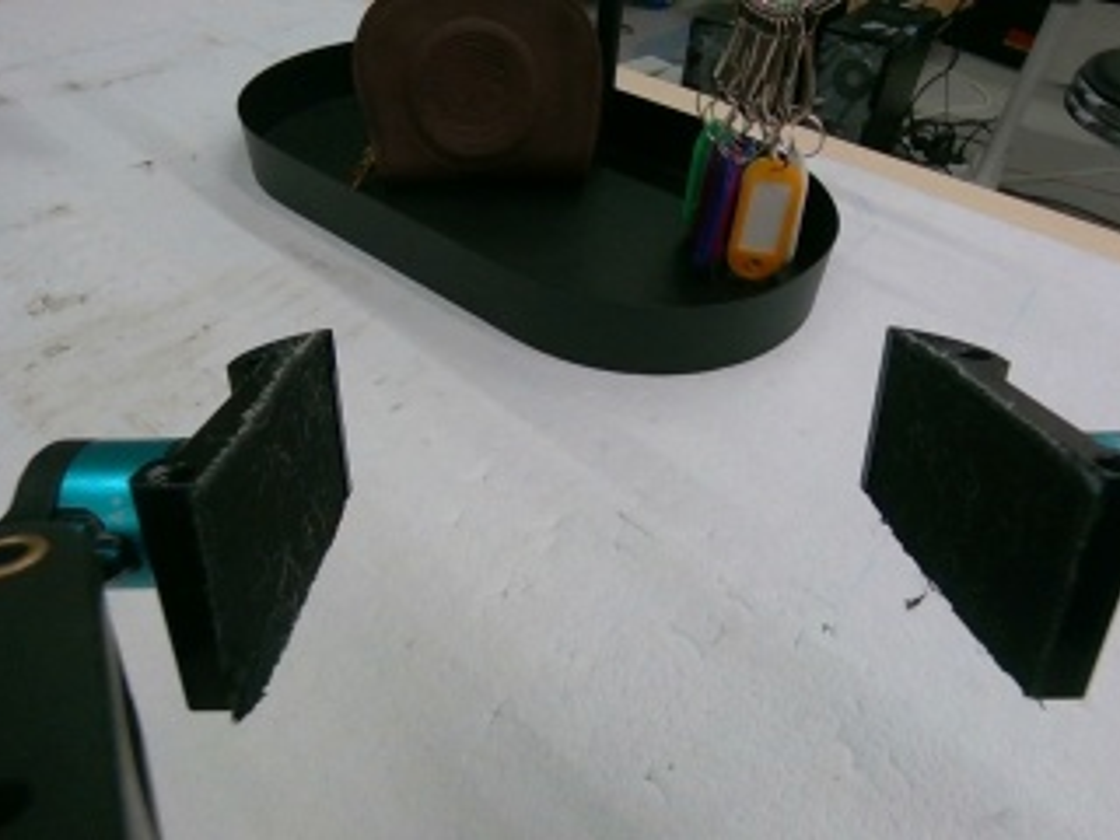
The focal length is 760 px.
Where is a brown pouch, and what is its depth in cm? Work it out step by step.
Position in the image: (477, 68)
Opposite edges: (358, 91), (600, 91)
Apparent span = 600 - 358 = 242 px
True span ≈ 10.6 cm
Depth = focal length · true span / apparent span = 760 · 10.6 / 242 = 33.3 cm
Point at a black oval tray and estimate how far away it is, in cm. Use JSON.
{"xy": [558, 257], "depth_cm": 32.2}
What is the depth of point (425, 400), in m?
0.257
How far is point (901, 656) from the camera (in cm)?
19.5
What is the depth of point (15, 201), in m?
0.342
